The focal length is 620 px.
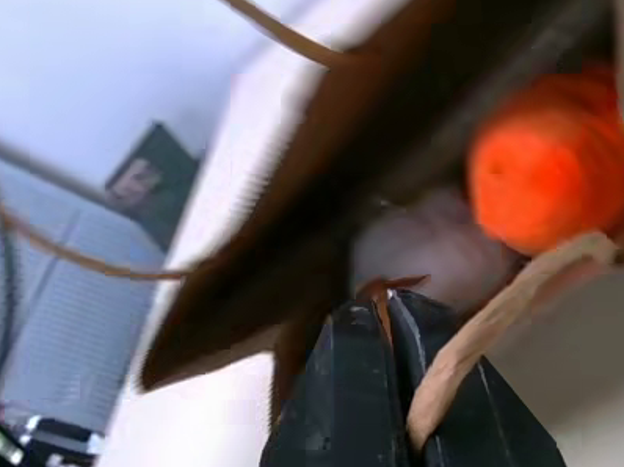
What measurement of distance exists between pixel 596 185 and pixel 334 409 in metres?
0.143

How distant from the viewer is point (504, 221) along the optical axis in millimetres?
194

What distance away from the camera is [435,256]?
0.229 meters

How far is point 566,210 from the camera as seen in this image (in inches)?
7.09

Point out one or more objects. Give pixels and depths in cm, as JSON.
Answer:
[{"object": "carrot", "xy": [560, 165], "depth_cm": 17.9}]

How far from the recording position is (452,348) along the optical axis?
6.8 centimetres

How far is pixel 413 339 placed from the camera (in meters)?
0.075

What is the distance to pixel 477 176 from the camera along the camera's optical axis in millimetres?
201

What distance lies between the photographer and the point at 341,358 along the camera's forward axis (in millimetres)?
73

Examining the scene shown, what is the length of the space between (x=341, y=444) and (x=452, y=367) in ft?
0.050

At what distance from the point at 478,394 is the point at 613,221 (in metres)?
0.140

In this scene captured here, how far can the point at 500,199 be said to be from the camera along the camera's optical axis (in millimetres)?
194

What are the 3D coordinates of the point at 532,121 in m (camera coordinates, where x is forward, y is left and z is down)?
(0.187, -0.067, -0.034)

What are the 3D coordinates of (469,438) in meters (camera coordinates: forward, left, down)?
(0.062, -0.016, 0.021)
